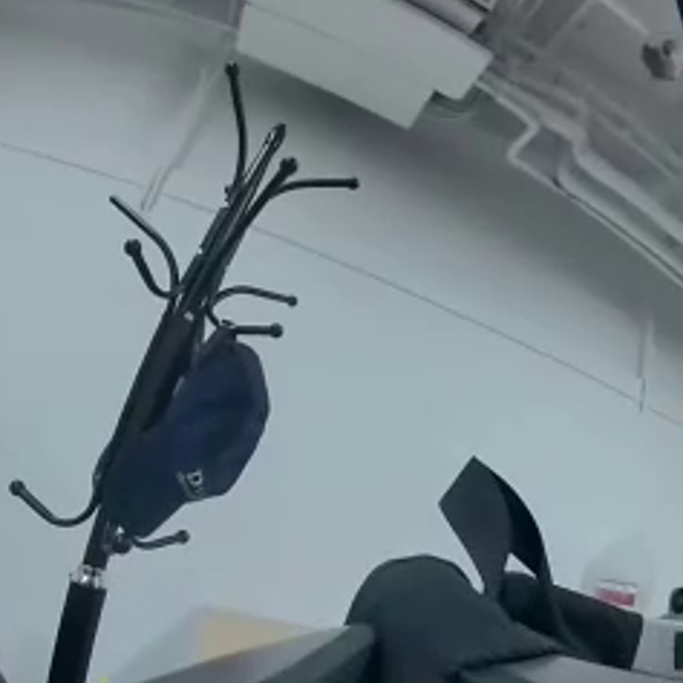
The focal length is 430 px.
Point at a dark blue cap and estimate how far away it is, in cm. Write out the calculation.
Location: (197, 419)
Opposite edges: (158, 419), (235, 479)
Apparent size = sqrt((235 - 158)**2 + (479 - 419)**2) = 98 px
True size ~ 12.1 cm
Depth = focal length * true size / apparent size = 430 * 12.1 / 98 = 53.1 cm
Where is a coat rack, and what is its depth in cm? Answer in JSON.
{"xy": [151, 381], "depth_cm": 53.7}
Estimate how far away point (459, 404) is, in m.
1.817
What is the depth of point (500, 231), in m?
2.081
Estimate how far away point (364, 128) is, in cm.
191.9
